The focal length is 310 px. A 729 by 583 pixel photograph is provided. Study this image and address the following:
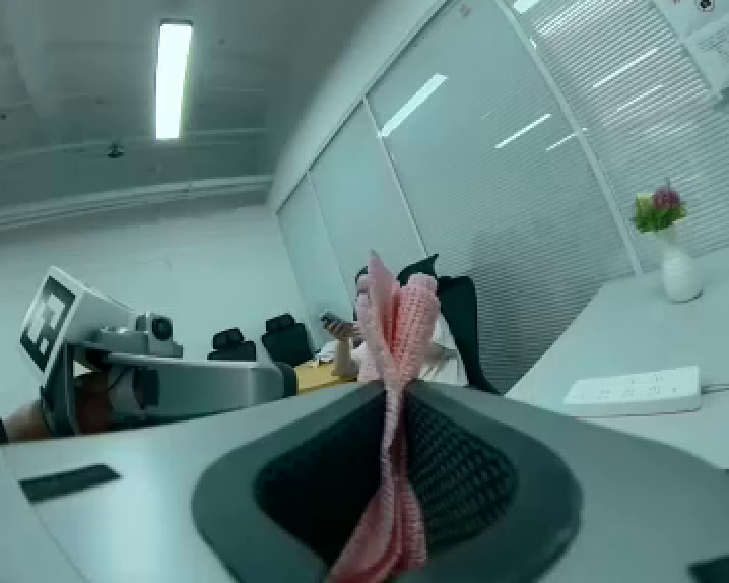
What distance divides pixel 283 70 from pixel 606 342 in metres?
3.72

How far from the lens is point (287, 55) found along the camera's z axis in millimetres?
2665

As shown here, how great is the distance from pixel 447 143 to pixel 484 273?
0.79 m

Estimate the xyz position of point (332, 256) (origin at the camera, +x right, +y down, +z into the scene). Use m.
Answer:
(-0.334, -0.345, 3.121)

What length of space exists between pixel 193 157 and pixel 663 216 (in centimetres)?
452.4

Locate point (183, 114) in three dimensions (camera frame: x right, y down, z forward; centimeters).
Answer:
(-219.0, -196.9, 302.4)

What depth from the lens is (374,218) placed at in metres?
2.37

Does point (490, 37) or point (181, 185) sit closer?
point (490, 37)

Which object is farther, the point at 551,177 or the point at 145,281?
the point at 145,281

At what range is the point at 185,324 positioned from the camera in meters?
3.62

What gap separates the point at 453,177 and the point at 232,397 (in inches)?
68.76

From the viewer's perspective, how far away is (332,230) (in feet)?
9.77

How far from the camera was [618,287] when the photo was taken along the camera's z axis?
97.3cm

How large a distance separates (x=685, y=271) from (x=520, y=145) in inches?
38.22

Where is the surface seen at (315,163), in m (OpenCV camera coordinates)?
(-0.510, -1.262, 2.901)

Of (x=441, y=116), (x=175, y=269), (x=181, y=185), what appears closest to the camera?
(x=441, y=116)

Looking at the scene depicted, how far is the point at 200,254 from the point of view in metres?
3.79

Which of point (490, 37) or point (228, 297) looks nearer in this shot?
point (490, 37)

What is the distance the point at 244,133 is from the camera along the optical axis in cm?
359.9

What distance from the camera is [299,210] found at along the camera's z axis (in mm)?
3471

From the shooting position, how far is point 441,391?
10.2 centimetres

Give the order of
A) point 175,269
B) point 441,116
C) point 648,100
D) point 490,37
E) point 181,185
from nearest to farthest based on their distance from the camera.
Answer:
1. point 648,100
2. point 490,37
3. point 441,116
4. point 181,185
5. point 175,269

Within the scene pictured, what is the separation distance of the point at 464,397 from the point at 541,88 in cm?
154.5
